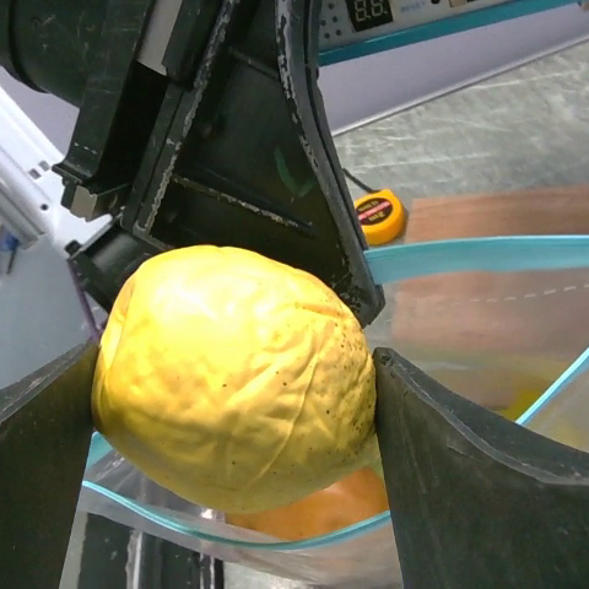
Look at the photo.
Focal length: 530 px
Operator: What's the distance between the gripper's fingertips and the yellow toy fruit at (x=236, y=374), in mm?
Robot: 34 mm
